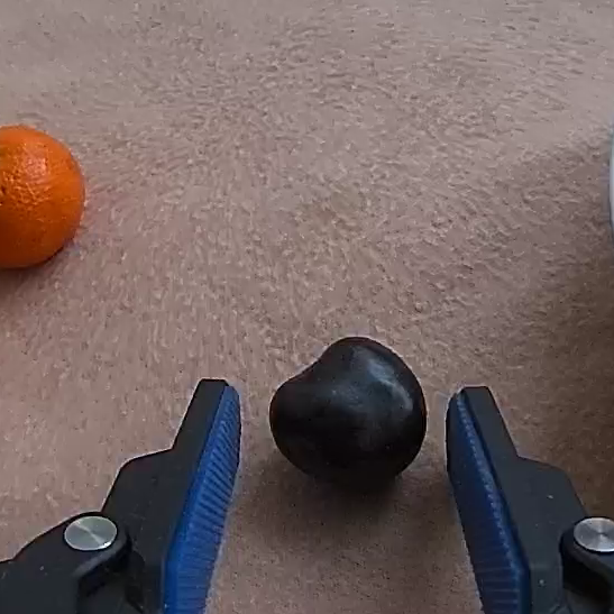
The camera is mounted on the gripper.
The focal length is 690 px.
I'm about to grab the dark small fruit located at (346, 419). How wide is it? Answer in cm. Just the number.
Answer: 3
